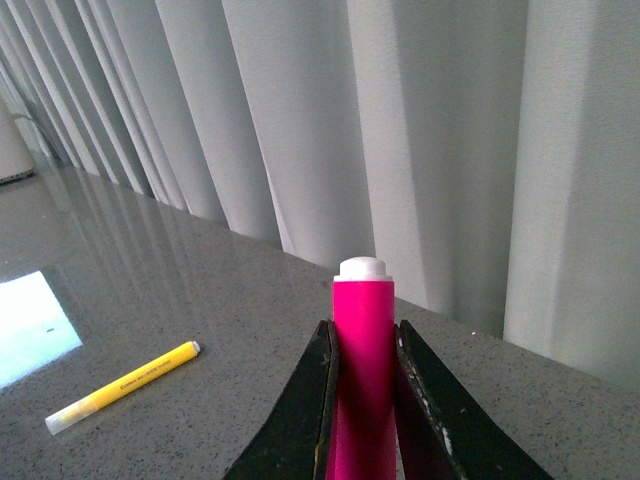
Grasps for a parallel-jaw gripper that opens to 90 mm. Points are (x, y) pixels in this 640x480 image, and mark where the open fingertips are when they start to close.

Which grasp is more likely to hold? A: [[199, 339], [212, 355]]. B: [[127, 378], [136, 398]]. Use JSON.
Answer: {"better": "B", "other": "slips"}

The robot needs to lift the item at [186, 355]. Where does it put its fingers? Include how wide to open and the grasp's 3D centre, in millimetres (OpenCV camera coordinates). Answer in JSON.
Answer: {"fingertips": [[118, 374], [124, 414]], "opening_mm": 56, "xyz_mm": [-178, 134, 355]}

